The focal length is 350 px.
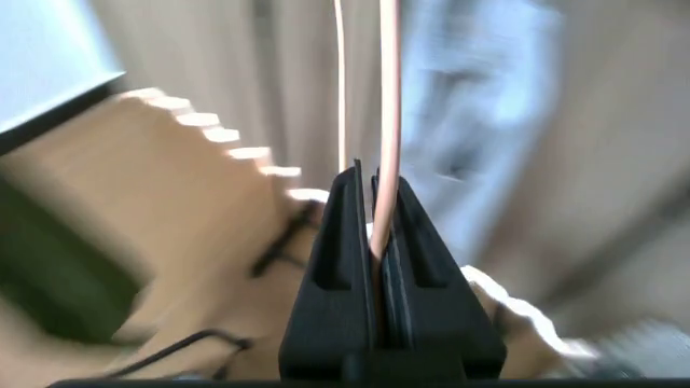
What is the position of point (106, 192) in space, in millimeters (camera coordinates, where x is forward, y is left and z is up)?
(1314, 887, 1)

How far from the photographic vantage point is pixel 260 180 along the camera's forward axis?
4.467 ft

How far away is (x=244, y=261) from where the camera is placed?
3.834 feet

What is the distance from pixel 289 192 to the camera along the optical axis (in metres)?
1.33

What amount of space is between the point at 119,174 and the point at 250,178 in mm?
515

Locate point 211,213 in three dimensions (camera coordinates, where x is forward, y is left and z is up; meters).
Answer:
(1.271, 0.470, -0.077)

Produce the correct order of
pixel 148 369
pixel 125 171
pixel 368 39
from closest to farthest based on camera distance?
pixel 368 39 → pixel 148 369 → pixel 125 171

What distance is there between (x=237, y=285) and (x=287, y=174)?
464 mm

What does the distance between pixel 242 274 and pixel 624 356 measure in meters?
1.06

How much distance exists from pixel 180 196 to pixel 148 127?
424 millimetres

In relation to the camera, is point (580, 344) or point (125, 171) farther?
point (125, 171)

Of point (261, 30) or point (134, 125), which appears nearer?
point (261, 30)

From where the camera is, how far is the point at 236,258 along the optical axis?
1.18m

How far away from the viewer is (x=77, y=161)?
4.587 ft

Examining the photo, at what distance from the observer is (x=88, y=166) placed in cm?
138.1

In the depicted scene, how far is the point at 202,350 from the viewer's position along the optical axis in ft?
3.28

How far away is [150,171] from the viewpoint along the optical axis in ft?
4.50

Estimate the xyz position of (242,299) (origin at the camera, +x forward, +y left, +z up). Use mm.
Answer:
(1095, 311, -332)

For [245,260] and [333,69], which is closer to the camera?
[333,69]

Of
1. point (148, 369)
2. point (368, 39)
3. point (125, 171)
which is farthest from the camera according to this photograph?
point (125, 171)

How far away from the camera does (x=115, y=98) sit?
160.5cm

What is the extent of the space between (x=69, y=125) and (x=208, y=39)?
961mm

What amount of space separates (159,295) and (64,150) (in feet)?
2.70
